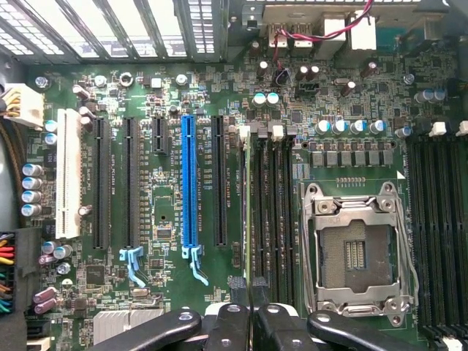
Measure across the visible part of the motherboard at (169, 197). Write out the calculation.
Real size ≈ 27.2 cm
Endpoints: (27, 200), (411, 194)
Size in pixels = √((411 − 27)² + (200 − 194)²) = 384 px
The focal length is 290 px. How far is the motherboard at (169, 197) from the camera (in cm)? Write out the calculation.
Distance = focal length × real size / size in pixels = 290 × 27.2 / 384 = 20.5 cm
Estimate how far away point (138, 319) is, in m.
0.192
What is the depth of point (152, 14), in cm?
15.9
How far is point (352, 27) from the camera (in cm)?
18.2
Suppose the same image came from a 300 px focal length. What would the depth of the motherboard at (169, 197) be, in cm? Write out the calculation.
Distance = focal length × real size / size in pixels = 300 × 27.2 / 384 = 21.2 cm
